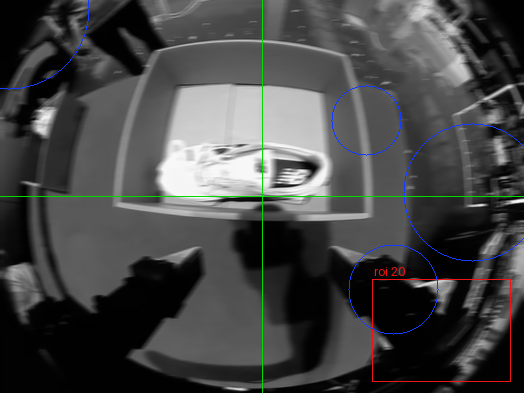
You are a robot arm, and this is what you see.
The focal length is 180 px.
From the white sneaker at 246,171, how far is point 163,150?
22.3 centimetres

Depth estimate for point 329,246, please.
35.4 centimetres

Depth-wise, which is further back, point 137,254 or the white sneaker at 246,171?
point 137,254

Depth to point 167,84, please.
29.2 centimetres

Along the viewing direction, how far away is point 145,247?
33.0 centimetres

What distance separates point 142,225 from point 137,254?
7.5 centimetres

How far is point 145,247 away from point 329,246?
40.8 centimetres

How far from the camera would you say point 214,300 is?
33.3 centimetres

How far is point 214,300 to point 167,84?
48.2 centimetres

